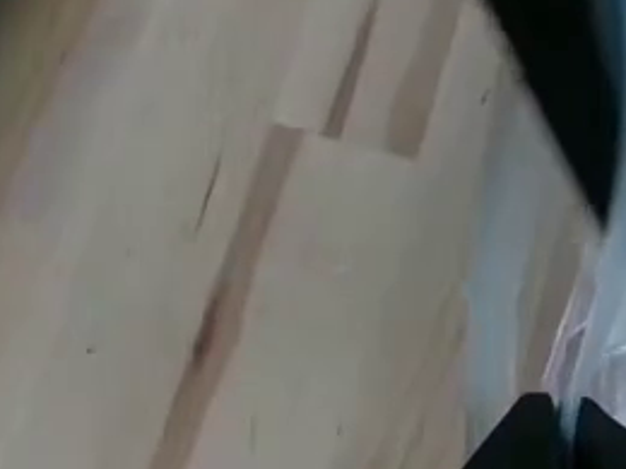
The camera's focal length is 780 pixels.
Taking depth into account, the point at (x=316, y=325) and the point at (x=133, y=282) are 2.0 inches apart.
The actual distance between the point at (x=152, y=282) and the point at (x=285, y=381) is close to 1.8 inches.
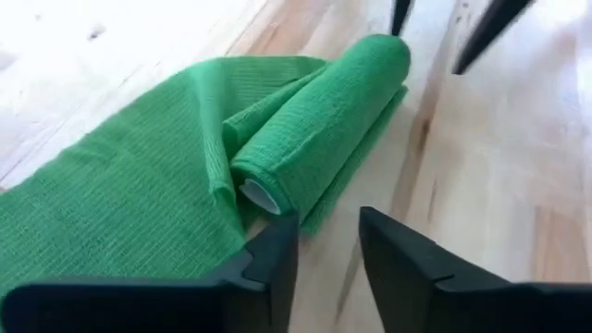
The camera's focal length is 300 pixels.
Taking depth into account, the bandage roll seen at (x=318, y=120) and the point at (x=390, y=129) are 2.6 inches apart.
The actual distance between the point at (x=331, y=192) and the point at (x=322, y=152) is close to 1.1 inches.
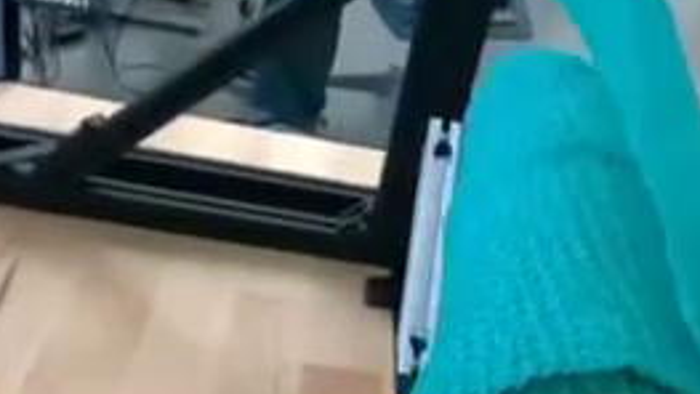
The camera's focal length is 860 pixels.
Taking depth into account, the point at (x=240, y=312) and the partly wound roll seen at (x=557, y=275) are 16.7 inches apart.
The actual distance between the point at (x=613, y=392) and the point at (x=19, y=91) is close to 26.3 inches.
